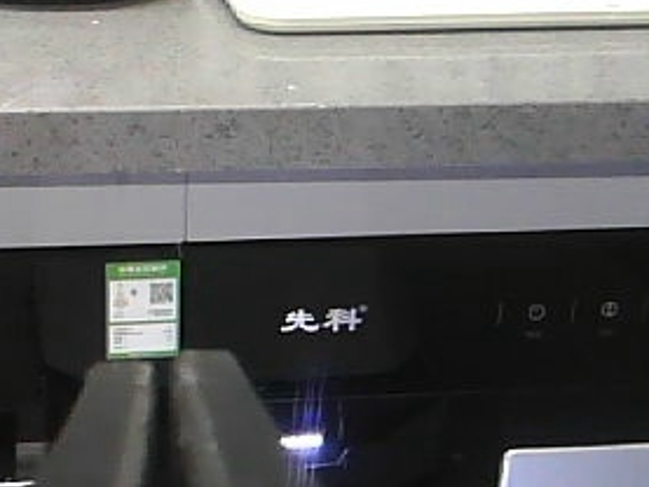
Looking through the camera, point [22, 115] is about 24.4 in away.
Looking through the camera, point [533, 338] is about 30.3 in away.
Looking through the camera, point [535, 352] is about 30.5 in away.
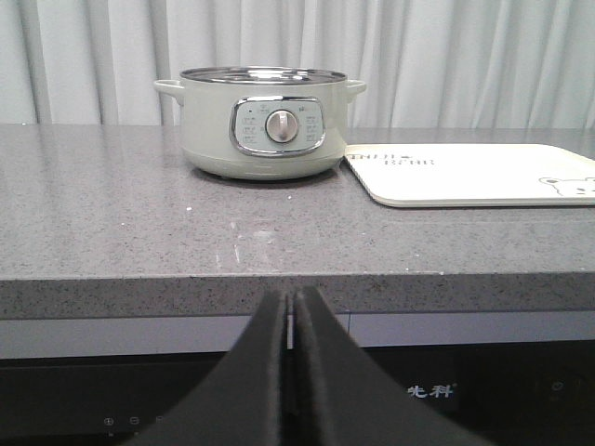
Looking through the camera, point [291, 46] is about 37.9 in away.
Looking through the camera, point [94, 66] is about 37.5 in away.
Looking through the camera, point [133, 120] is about 38.7 in away.
